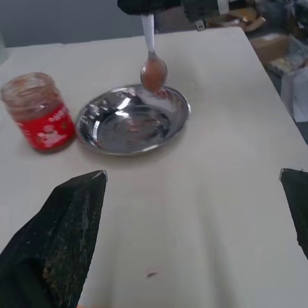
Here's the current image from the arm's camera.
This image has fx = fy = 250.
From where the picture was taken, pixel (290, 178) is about 8.8 cm away.
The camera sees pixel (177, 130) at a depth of 29.9 cm.
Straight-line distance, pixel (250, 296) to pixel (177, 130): 18.5 cm.
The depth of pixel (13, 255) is 5.9 cm.
